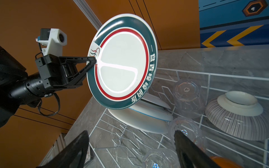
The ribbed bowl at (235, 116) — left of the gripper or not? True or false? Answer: False.
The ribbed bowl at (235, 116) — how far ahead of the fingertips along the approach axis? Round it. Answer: 3 inches.
